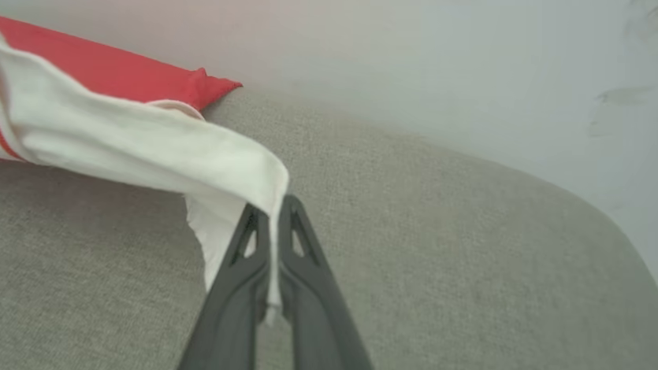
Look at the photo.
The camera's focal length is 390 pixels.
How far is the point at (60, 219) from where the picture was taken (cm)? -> Approximately 18 centimetres.
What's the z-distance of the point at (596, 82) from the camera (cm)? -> 45 centimetres or so.
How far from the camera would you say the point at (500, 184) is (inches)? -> Around 13 inches.
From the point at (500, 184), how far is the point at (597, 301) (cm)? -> That's roughly 10 centimetres.
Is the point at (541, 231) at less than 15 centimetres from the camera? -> No
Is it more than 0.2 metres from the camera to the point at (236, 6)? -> Yes
